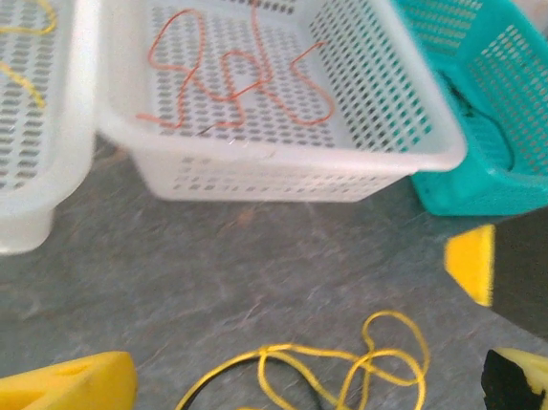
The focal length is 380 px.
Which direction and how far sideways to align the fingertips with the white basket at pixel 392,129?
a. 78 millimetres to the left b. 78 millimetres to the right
b
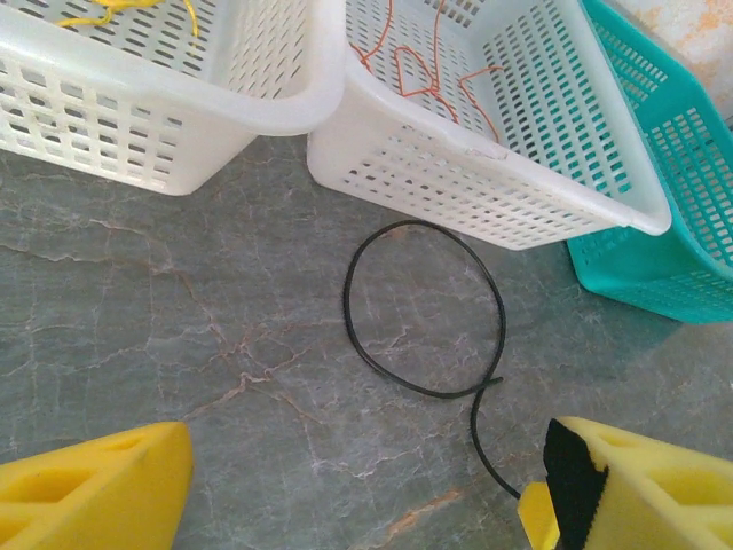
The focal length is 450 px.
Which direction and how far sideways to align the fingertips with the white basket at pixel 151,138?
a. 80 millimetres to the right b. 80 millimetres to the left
b
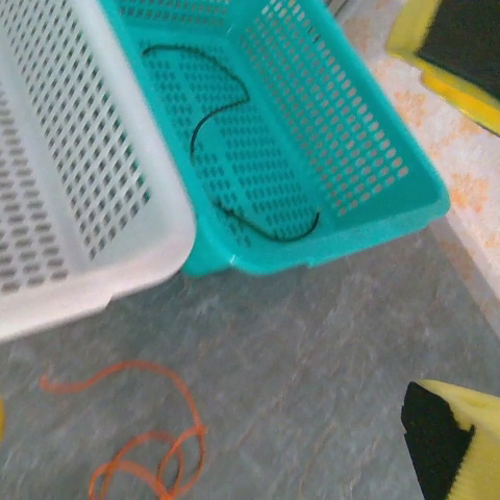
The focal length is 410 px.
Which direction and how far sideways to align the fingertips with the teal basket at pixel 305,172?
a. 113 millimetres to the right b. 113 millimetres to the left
a
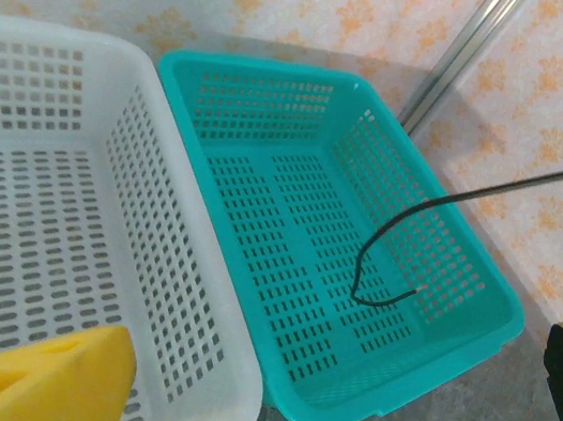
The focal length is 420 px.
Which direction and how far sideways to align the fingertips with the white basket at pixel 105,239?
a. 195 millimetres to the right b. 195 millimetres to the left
b
